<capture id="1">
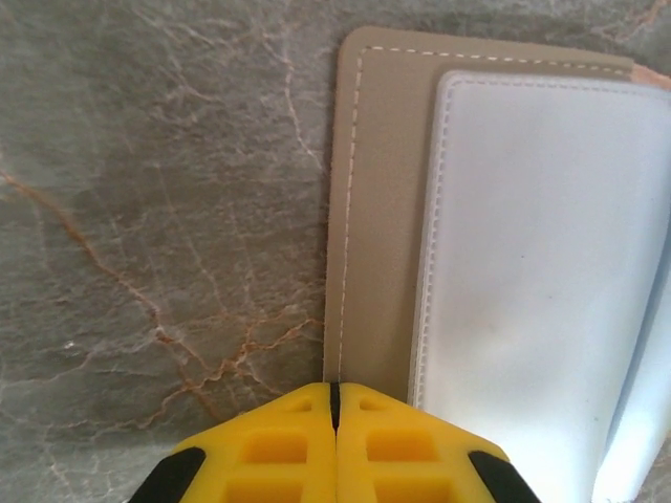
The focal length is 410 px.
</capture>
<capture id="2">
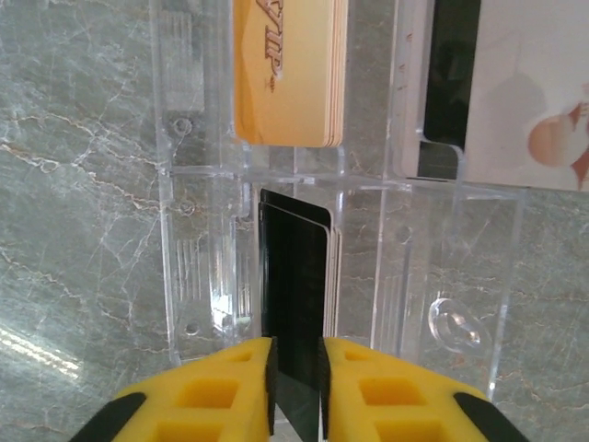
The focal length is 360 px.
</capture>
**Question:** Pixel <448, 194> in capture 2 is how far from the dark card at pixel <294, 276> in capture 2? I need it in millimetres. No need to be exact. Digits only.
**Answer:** 131

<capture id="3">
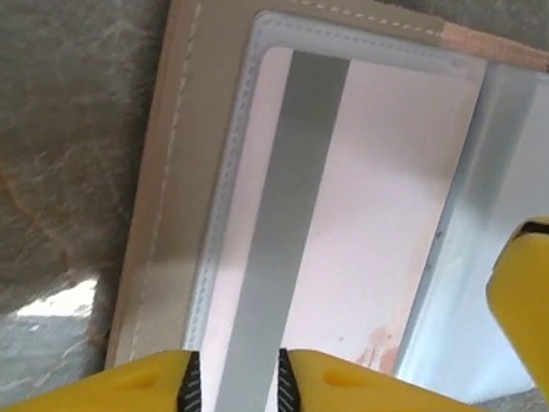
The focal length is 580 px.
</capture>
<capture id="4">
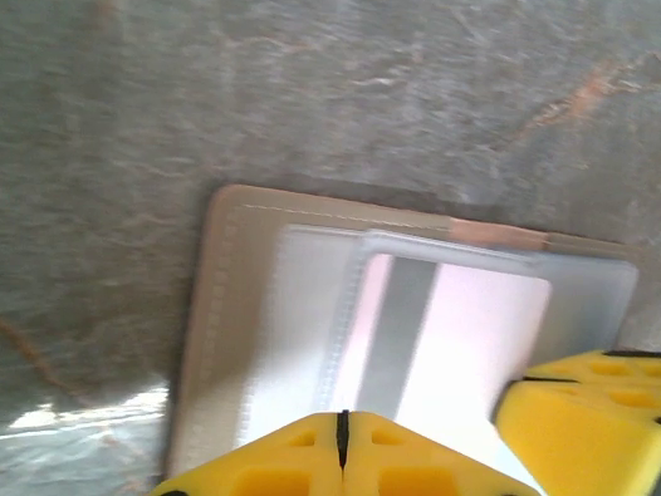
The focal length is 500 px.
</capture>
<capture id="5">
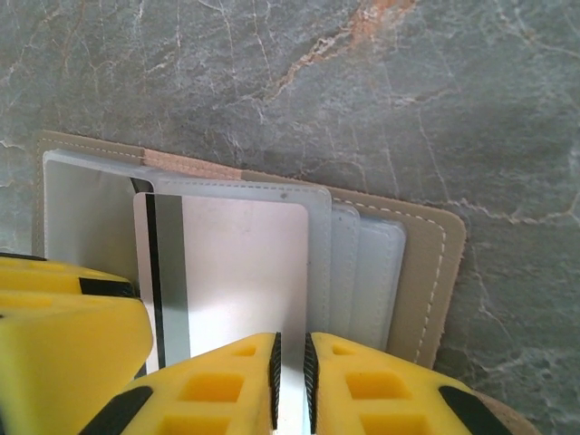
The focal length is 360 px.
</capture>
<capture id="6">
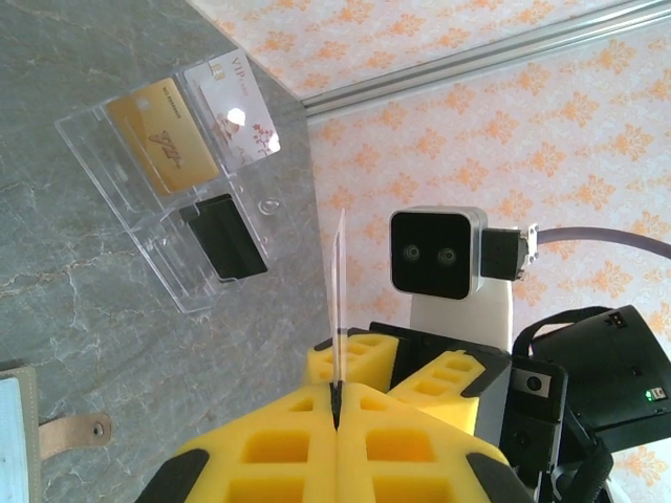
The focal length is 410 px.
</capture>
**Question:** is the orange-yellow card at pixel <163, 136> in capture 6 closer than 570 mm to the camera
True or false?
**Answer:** True.

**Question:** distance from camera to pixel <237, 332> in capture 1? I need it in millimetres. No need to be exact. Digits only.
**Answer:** 85

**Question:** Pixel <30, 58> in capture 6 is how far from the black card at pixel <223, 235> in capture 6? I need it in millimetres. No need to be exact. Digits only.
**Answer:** 195

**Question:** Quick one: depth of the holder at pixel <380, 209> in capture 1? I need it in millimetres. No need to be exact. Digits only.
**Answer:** 82

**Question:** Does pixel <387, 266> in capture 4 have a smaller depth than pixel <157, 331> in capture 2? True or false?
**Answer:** True.

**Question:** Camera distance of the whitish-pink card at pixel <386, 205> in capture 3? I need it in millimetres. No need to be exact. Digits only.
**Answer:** 129

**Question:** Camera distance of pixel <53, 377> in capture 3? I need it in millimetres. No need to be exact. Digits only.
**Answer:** 109

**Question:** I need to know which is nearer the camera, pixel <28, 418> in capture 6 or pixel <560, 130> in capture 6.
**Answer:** pixel <28, 418> in capture 6

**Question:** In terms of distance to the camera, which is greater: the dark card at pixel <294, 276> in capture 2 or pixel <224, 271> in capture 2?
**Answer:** pixel <224, 271> in capture 2

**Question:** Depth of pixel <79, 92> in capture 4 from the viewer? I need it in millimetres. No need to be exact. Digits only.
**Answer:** 78

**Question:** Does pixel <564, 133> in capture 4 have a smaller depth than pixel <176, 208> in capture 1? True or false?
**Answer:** False.

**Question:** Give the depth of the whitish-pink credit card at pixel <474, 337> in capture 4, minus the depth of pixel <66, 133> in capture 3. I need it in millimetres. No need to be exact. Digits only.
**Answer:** 42

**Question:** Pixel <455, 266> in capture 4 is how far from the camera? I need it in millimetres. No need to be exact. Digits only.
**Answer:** 125

